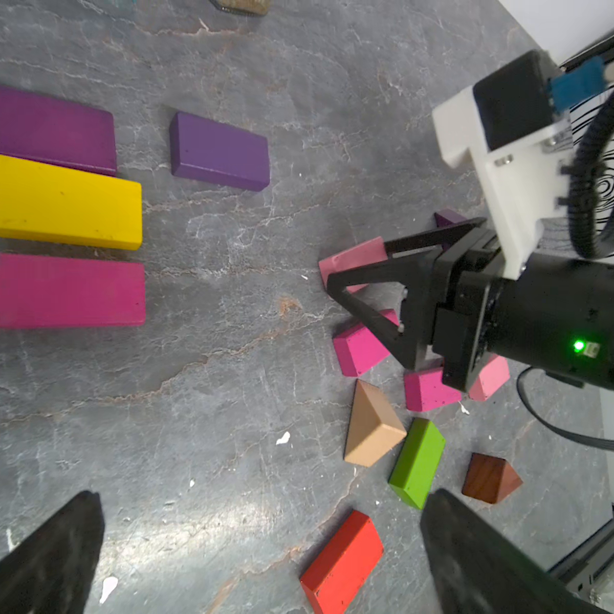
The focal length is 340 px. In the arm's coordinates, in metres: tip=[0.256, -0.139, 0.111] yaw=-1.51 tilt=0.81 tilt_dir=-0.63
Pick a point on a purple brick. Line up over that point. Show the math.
Purple brick: pixel (219, 151)
Going straight down, the gripper lands at: (150, 434)
Error right in the image ≈ 0.031 m
Error up in the image ≈ 0.150 m
Image right, in the arm's axes = (cos(yaw), sin(yaw)) = (cos(-1.51), sin(-1.51)) = (0.061, -0.998)
Image up, in the arm's axes = (-sin(yaw), cos(yaw)) = (0.998, 0.061)
Move = error right · image right + error up · image up = 0.031 · (0.061, -0.998) + 0.150 · (0.998, 0.061) = (0.152, -0.022) m
Target = tip + move = (0.256, -0.139) + (0.152, -0.022) = (0.408, -0.161) m
Distance to move = √(0.152² + (-0.022)²) = 0.154 m
Already lined up (within 0.02 m)? 0.154 ≥ 0.02, so no
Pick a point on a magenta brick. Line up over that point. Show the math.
Magenta brick: pixel (68, 289)
Going straight down, the gripper lands at: (150, 434)
Error right in the image ≈ -0.042 m
Error up in the image ≈ 0.067 m
Image right, in the arm's axes = (cos(yaw), sin(yaw)) = (cos(-1.51), sin(-1.51)) = (0.061, -0.998)
Image up, in the arm's axes = (-sin(yaw), cos(yaw)) = (0.998, 0.061)
Move = error right · image right + error up · image up = -0.042 · (0.061, -0.998) + 0.067 · (0.998, 0.061) = (0.064, 0.046) m
Target = tip + move = (0.256, -0.139) + (0.064, 0.046) = (0.320, -0.093) m
Distance to move = √(0.064² + 0.046²) = 0.079 m
Already lined up (within 0.02 m)? 0.079 ≥ 0.02, so no
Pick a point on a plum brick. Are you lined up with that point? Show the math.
Plum brick: pixel (37, 125)
Going straight down, the gripper lands at: (150, 434)
Error right in the image ≈ -0.058 m
Error up in the image ≈ 0.136 m
Image right, in the arm's axes = (cos(yaw), sin(yaw)) = (cos(-1.51), sin(-1.51)) = (0.061, -0.998)
Image up, in the arm's axes = (-sin(yaw), cos(yaw)) = (0.998, 0.061)
Move = error right · image right + error up · image up = -0.058 · (0.061, -0.998) + 0.136 · (0.998, 0.061) = (0.132, 0.066) m
Target = tip + move = (0.256, -0.139) + (0.132, 0.066) = (0.388, -0.073) m
Distance to move = √(0.132² + 0.066²) = 0.148 m
Lined up (within 0.02 m)? 0.148 ≥ 0.02, so no
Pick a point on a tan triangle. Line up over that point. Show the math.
Tan triangle: pixel (373, 426)
Going straight down, the gripper lands at: (150, 434)
Error right in the image ≈ 0.146 m
Error up in the image ≈ -0.008 m (as if seen from straight overhead; perspective puts the point's pixel above the landing spot)
Image right, in the arm's axes = (cos(yaw), sin(yaw)) = (cos(-1.51), sin(-1.51)) = (0.061, -0.998)
Image up, in the arm's axes = (-sin(yaw), cos(yaw)) = (0.998, 0.061)
Move = error right · image right + error up · image up = 0.146 · (0.061, -0.998) + (-0.008) · (0.998, 0.061) = (0.001, -0.146) m
Target = tip + move = (0.256, -0.139) + (0.001, -0.146) = (0.257, -0.285) m
Distance to move = √(0.001² + (-0.146)²) = 0.146 m
Already lined up (within 0.02 m)? 0.146 ≥ 0.02, so no
